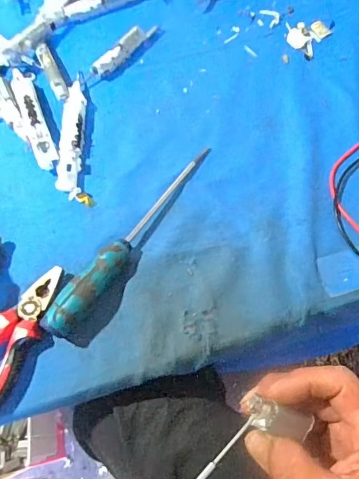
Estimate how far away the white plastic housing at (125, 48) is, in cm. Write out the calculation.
Edge pixels: (98, 76), (154, 26)
Real span ≈ 9.3 cm
Apparent span = √((154 − 98)² + (76 − 26)²) = 75 px
Focal length ≈ 410 px
Distance from the camera = focal length × real span / apparent span = 410 × 9.3 / 75 = 50.8 cm
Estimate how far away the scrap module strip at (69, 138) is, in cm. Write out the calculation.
Edge pixels: (78, 78), (67, 193)
Real span ≈ 13.1 cm
Apparent span = √((78 − 67)² + (193 − 78)²) = 116 px
Distance from the camera = focal length × real span / apparent span = 410 × 13.1 / 116 = 46.3 cm
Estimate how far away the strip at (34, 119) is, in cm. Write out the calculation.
Edge pixels: (16, 68), (50, 171)
Real span ≈ 12.5 cm
Apparent span = √((50 − 16)² + (171 − 68)²) = 108 px
Distance from the camera = focal length × real span / apparent span = 410 × 12.5 / 108 = 47.5 cm
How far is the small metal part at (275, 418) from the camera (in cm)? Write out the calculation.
Edge pixels: (244, 402), (312, 428)
Real span ≈ 4.5 cm
Apparent span = √((312 − 244)² + (428 − 402)²) = 73 px
Distance from the camera = focal length × real span / apparent span = 410 × 4.5 / 73 = 25.3 cm
